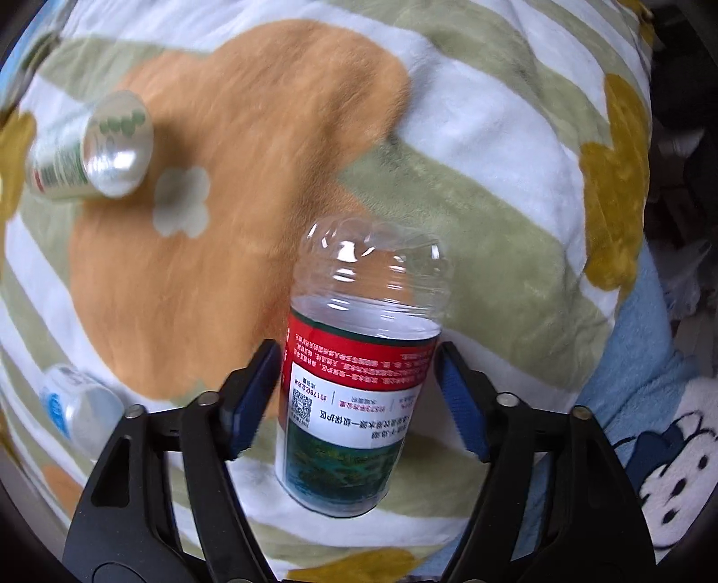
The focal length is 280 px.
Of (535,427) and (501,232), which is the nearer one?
(535,427)

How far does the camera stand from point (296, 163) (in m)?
0.131

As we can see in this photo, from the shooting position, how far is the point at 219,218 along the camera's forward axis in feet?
0.440

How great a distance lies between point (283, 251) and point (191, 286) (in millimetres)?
60

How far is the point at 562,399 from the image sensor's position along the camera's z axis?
0.160m

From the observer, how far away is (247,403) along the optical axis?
80 millimetres

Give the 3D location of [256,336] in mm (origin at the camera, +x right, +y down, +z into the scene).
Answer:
(-55, 32, 139)

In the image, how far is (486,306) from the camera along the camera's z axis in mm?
141

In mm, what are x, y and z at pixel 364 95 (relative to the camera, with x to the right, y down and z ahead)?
(3, -99, 128)

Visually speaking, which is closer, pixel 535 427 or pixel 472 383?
pixel 535 427

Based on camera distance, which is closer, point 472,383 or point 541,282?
point 472,383

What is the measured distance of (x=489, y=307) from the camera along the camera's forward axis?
14.1cm

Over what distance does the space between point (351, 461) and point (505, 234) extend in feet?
0.445

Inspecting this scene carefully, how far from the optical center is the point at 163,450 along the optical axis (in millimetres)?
62

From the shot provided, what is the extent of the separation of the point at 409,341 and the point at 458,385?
1.01 inches

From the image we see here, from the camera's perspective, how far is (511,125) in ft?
0.428

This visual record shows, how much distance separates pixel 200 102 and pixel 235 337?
14.5 centimetres

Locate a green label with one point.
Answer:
(90, 148)
